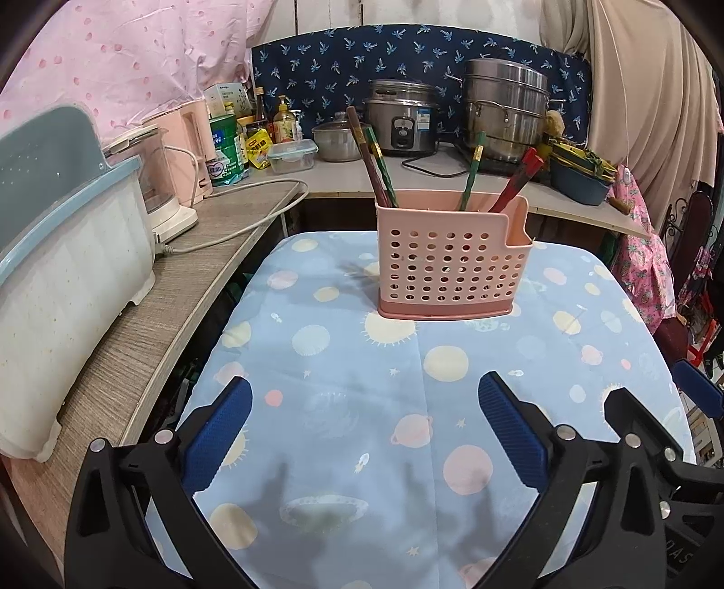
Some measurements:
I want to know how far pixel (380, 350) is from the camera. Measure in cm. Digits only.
31.0
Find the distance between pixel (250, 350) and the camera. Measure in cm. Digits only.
31.5
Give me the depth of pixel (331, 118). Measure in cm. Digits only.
101.7
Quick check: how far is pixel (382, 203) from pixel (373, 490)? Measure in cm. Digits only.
27.1
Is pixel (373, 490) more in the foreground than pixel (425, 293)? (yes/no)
Yes
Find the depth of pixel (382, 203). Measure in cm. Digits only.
27.2
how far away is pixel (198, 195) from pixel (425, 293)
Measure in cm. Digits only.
56.0
